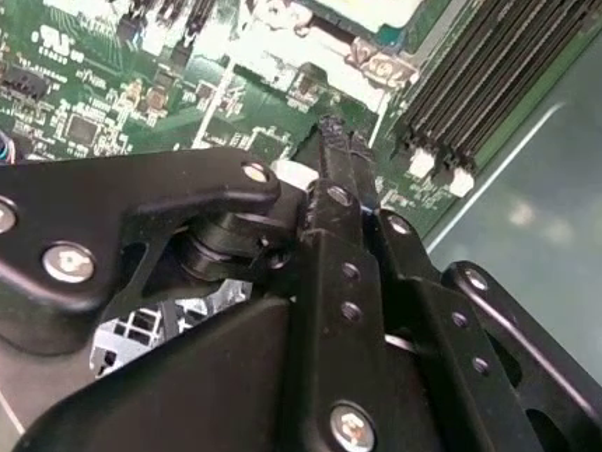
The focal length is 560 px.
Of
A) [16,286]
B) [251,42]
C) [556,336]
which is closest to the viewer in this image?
[16,286]

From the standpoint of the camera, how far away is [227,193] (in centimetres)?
10.3

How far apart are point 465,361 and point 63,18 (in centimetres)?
19.3

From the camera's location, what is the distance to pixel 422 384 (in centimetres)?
8.7

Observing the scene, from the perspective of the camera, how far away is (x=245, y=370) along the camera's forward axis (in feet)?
0.239

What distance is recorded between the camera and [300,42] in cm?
20.3

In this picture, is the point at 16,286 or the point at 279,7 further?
the point at 279,7

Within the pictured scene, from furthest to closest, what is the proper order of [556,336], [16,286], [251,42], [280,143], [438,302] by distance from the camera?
[280,143]
[251,42]
[556,336]
[438,302]
[16,286]

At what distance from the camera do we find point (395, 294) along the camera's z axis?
107mm

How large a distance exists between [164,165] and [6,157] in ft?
0.507

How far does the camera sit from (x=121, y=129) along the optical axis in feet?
0.769

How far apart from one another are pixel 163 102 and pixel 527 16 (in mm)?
145

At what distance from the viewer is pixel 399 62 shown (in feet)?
0.695

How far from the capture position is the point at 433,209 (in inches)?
10.26

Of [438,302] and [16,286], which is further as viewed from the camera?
[438,302]

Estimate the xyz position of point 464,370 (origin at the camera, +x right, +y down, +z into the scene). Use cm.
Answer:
(2.4, 2.1, 8.4)

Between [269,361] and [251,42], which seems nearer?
[269,361]

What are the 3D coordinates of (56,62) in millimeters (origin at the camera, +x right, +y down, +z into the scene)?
(-97, -65, 216)

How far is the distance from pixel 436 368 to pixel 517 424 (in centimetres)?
1.4

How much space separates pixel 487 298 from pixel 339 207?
36 millimetres

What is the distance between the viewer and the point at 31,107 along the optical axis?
228mm

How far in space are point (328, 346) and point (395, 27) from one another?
158mm

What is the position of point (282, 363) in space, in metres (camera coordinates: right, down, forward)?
(-0.003, 0.018, 0.076)
